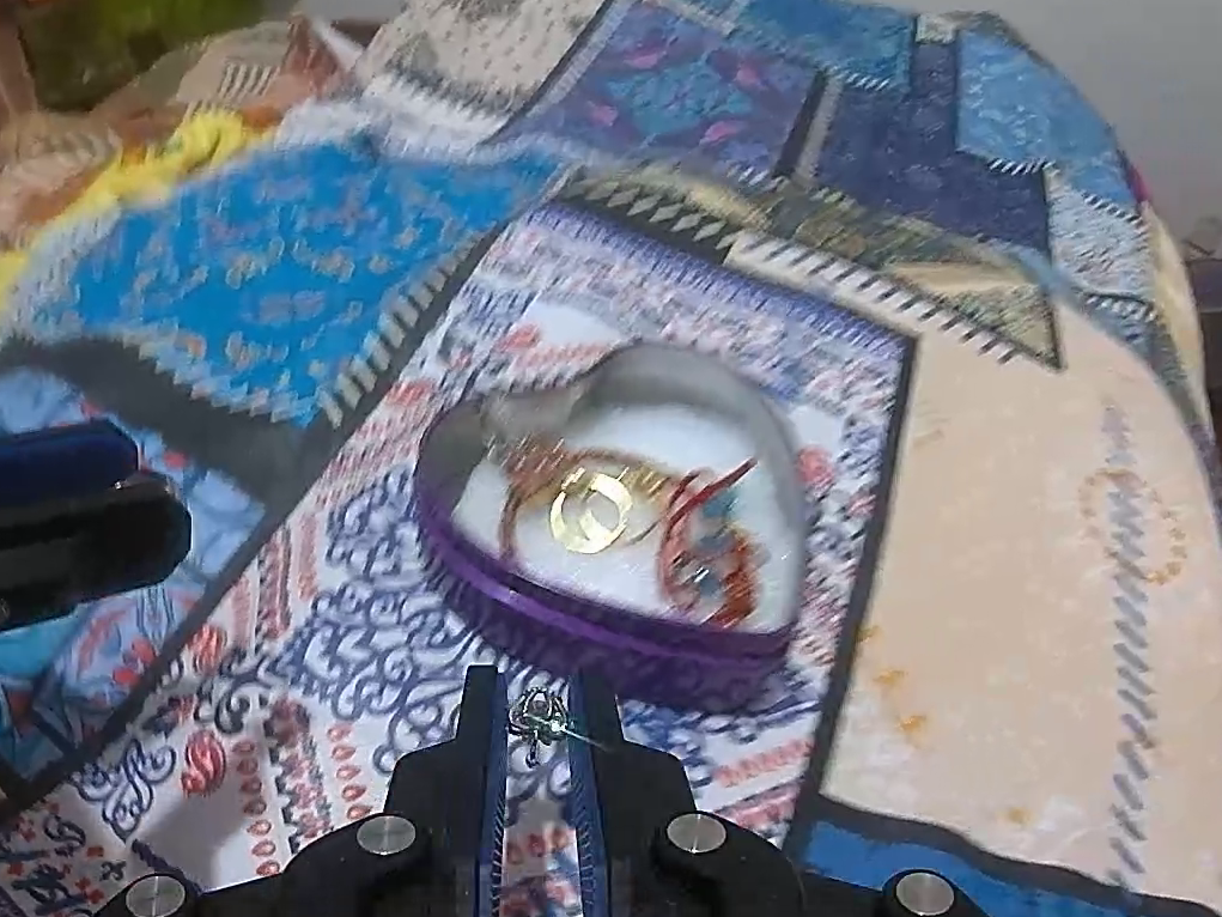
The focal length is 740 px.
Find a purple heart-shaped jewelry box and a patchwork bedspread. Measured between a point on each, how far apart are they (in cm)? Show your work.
Purple heart-shaped jewelry box: pixel (669, 660), depth ≈ 15.9 cm
Patchwork bedspread: pixel (596, 135), depth ≈ 46.9 cm
Difference in the image plane ≈ 29.4 cm
Depth difference = 46.9 - 15.9 = 31.0 cm
Total distance = sqrt(difference in the image plane^2 + depth difference^2) = sqrt(29.4^2 + 31.0^2) = 42.7 cm
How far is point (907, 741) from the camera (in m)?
0.17
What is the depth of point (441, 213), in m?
0.34
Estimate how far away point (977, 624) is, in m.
0.19
